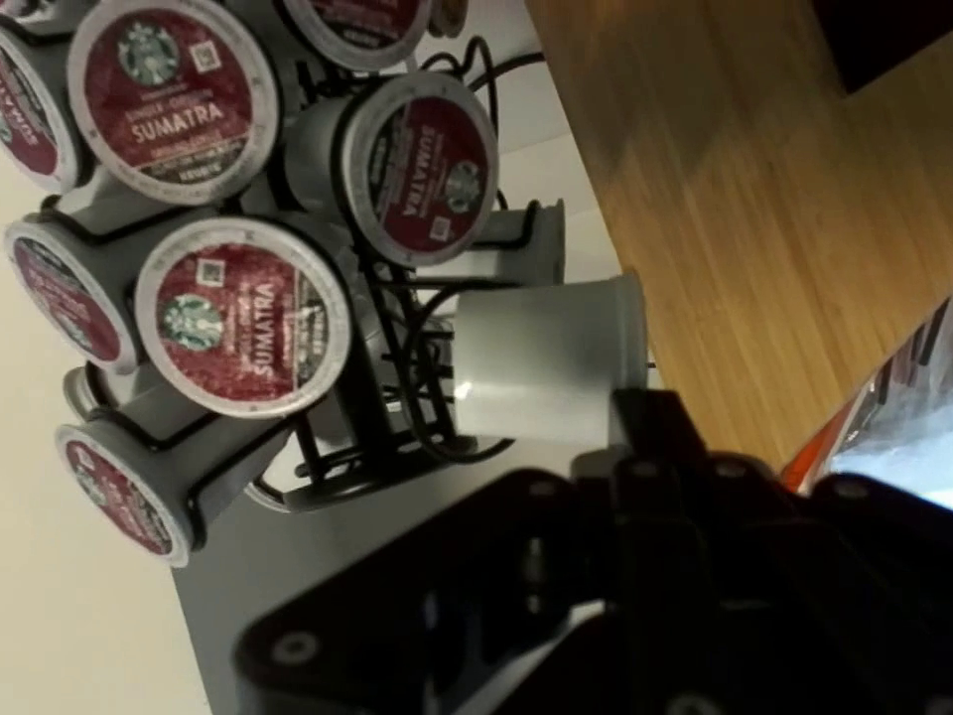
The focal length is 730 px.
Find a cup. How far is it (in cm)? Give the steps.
Pixel: (551, 341)
Endpoints: (453, 367), (647, 359)
Apparent size = √((647 − 453)² + (367 − 359)²) = 194 px
Physical size ≈ 4.8 cm
Depth = focal length × physical size / apparent size = 730 × 4.8 / 194 = 18.1 cm
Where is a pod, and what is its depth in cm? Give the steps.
Pixel: (242, 301)
Endpoints: (136, 317), (351, 317)
Apparent size = 351 − 136 = 215 px
Physical size ≈ 5.4 cm
Depth = focal length × physical size / apparent size = 730 × 5.4 / 215 = 18.3 cm
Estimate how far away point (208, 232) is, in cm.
17.3
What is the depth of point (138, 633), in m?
0.500
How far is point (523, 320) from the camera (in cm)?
18.0
